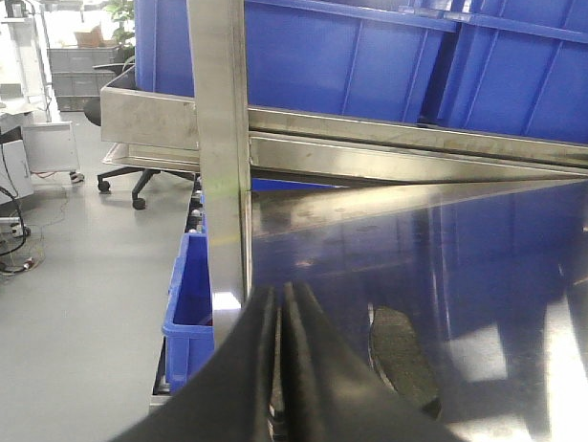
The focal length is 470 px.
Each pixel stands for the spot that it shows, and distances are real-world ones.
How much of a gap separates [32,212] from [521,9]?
2.372 metres

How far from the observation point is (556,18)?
66.6 centimetres

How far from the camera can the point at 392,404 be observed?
0.072 m

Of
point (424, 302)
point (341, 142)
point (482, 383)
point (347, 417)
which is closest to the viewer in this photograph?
point (347, 417)

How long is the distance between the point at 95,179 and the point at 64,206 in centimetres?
36.2

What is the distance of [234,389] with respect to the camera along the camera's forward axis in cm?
7.4

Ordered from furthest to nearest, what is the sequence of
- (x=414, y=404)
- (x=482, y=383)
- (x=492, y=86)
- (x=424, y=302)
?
1. (x=492, y=86)
2. (x=424, y=302)
3. (x=482, y=383)
4. (x=414, y=404)

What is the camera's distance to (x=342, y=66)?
0.699 m

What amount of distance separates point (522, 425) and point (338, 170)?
401mm

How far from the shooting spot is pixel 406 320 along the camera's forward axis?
36.2cm

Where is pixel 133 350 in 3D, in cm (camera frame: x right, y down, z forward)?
(-49.6, 39.9, 147.5)

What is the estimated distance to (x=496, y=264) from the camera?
45.9cm

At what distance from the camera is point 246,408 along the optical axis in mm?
69

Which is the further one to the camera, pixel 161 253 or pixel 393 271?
pixel 161 253

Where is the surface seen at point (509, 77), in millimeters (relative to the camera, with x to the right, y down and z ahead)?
(315, -210, 699)

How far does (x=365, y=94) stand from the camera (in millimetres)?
722

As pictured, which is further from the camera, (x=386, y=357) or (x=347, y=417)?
(x=386, y=357)

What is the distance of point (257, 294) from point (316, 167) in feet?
1.730

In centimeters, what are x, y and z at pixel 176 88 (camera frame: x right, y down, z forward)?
(-17.0, -19.1, 67.0)

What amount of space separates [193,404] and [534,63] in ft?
2.510

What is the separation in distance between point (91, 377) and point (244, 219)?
1.020 meters

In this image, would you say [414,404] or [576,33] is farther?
[576,33]

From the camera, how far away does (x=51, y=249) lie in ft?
6.658
